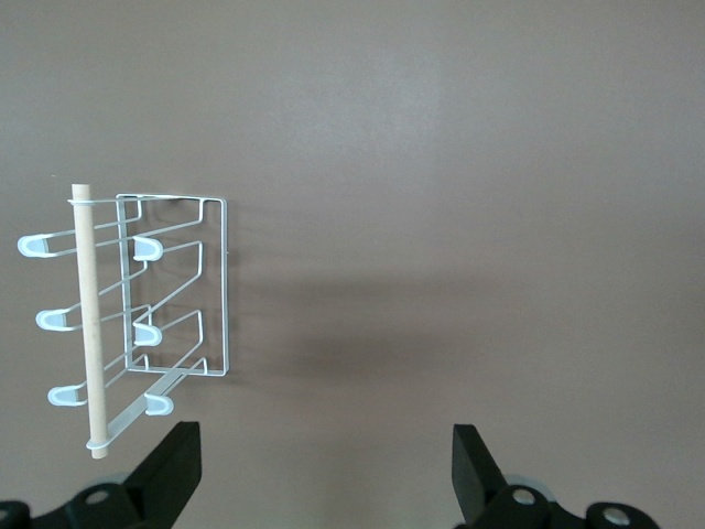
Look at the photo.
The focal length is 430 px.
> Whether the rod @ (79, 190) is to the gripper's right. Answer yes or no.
no
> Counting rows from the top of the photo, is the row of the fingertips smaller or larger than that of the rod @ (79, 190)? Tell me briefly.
The row number is larger for the fingertips.
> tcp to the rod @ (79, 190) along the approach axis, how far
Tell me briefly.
That'd be 178 millimetres.
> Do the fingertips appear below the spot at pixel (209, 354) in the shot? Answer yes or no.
Yes.
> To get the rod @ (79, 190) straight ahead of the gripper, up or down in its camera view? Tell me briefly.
The gripper should go up.
